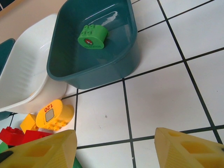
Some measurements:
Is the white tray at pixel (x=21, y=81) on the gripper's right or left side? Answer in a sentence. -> With respect to the fingers, the white tray at pixel (x=21, y=81) is located on the left.
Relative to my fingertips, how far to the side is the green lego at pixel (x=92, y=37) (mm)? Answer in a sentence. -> The lateral offset of the green lego at pixel (x=92, y=37) from the gripper fingertips is 40 mm to the left.
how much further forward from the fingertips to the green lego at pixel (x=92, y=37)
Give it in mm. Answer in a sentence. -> Looking down the gripper's axis, the fingertips are behind the green lego at pixel (x=92, y=37) by 213 mm.
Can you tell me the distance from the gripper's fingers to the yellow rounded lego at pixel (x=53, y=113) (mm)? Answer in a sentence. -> The yellow rounded lego at pixel (x=53, y=113) sits 175 mm from the gripper's fingertips.
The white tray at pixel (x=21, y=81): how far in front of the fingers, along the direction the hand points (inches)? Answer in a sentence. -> The axial distance from the jaws to the white tray at pixel (x=21, y=81) is 10.0 in.
